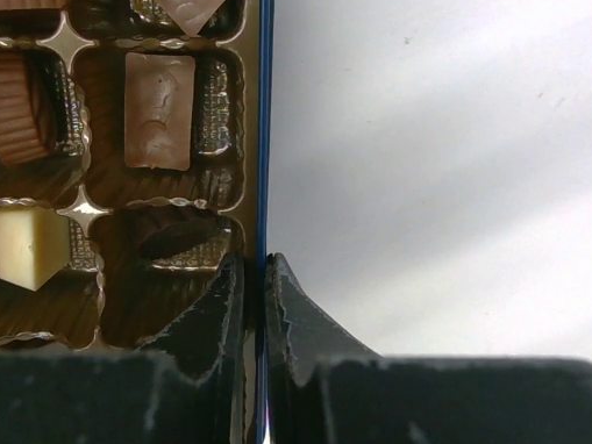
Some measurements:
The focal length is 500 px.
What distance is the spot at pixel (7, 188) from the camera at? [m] 0.154 metres.
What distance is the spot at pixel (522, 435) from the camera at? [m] 0.032 metres.
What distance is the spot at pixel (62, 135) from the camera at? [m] 0.167 metres.
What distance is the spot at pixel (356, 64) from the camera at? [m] 0.202 metres.
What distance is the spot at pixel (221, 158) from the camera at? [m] 0.168 metres.
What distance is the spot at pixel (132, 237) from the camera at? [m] 0.168 metres.
